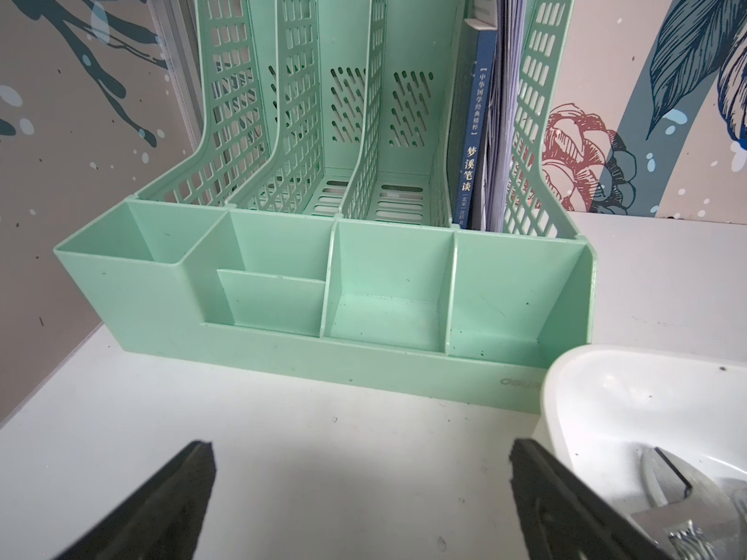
Determine the lateral and vertical displacement of the end effector required to align it with the blue book at (x=470, y=146) in the gripper frame. Round it. Answer in a sentence. Answer: 6 cm right and 7 cm up should do it.
Determine whether the storage box at (x=648, y=388) is positioned to the right of the gripper in the frame. Answer: Yes
I want to know how far the storage box at (x=648, y=388) is from the camera. Round it. Answer in a sentence. Answer: It's about 18 cm away.
